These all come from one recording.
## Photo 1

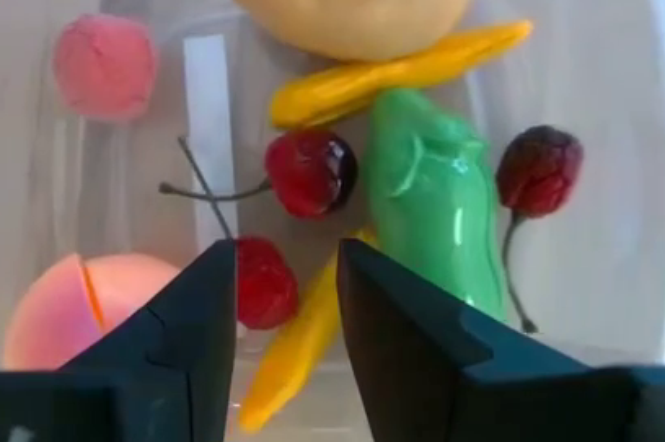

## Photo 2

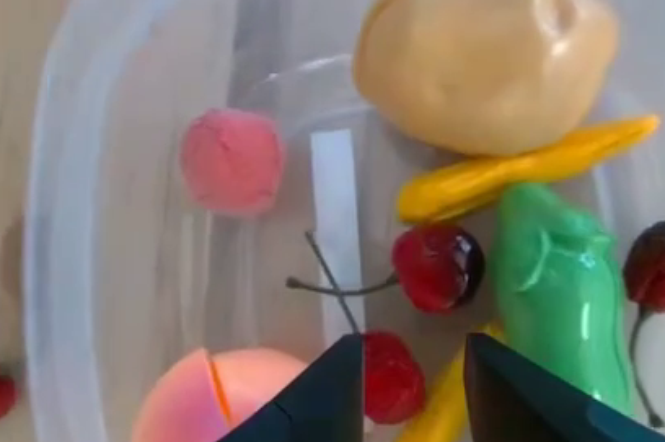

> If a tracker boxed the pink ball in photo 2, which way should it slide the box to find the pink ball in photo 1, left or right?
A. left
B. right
A
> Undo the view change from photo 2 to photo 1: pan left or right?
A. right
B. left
B
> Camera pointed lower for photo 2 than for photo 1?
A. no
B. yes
A
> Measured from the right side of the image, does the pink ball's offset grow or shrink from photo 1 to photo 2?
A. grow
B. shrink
B
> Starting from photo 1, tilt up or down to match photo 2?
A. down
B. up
B
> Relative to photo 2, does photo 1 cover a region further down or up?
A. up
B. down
B
